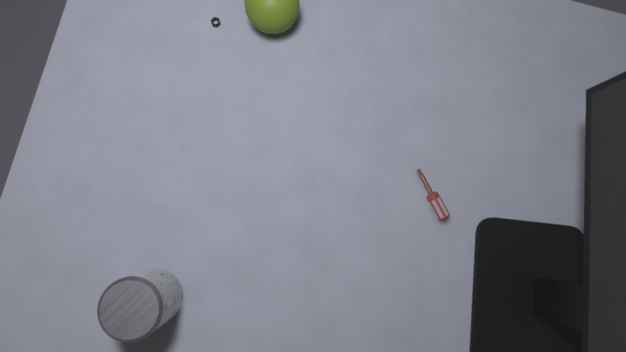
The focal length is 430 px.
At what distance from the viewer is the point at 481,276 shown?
2.055 ft

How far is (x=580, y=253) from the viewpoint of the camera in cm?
64.2

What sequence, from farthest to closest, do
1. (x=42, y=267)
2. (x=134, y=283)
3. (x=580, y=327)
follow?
(x=42, y=267)
(x=580, y=327)
(x=134, y=283)

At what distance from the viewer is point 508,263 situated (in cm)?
63.2

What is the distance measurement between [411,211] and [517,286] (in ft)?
0.615

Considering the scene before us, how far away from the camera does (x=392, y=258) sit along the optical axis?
630 millimetres

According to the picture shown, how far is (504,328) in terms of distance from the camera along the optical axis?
619 millimetres

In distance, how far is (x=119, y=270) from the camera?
0.599 meters

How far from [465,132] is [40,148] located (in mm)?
630

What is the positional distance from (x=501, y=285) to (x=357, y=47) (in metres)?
0.418

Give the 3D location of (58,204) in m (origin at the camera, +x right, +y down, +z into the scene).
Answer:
(-0.360, 0.040, 0.604)

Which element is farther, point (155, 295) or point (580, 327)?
point (580, 327)

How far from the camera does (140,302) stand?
49.1cm

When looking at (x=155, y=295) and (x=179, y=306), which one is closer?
(x=155, y=295)

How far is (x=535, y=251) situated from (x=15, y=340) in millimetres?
744

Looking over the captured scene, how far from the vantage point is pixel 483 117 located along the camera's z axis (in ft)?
2.197

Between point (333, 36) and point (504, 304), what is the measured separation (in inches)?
18.75

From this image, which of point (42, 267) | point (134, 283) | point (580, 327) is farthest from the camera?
point (42, 267)

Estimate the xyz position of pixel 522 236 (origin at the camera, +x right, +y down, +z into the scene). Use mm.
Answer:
(313, 90, 639)

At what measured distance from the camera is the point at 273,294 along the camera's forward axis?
0.610 m

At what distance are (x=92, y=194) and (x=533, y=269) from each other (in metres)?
0.651

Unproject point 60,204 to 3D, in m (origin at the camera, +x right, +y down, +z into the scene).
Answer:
(-0.357, 0.040, 0.604)

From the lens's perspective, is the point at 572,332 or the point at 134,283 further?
the point at 572,332
